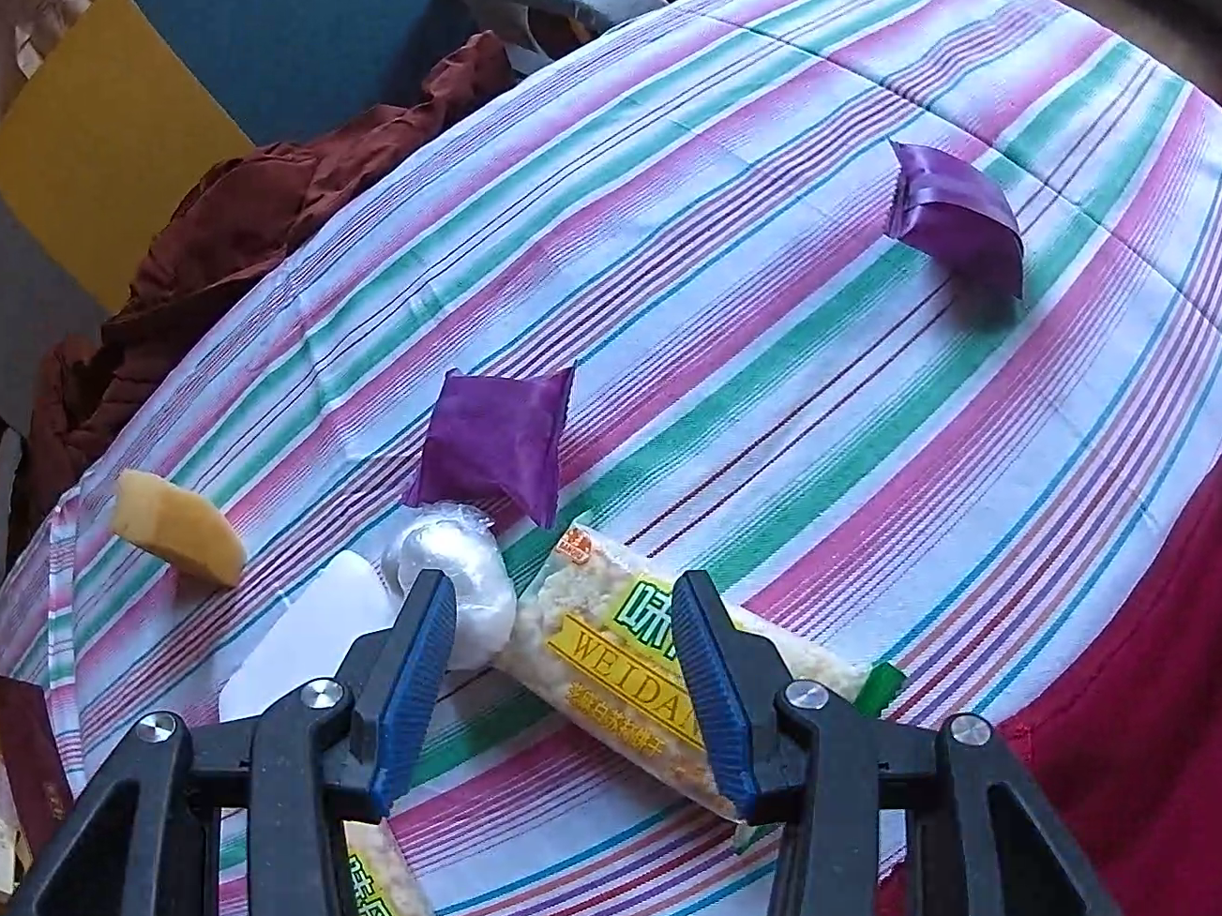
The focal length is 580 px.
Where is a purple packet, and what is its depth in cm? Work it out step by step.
Location: (493, 428)
Endpoints: (428, 426), (557, 447)
Size in pixels = sqrt((557 - 428)^2 + (447 - 426)^2) = 131 px
Real size: about 4.6 cm
Distance = focal length * real size / size in pixels = 580 * 4.6 / 131 = 20.4 cm
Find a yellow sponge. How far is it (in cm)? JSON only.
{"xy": [160, 518], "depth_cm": 21.7}
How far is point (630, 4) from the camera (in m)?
0.406
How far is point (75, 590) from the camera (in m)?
0.319
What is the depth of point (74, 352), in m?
0.487
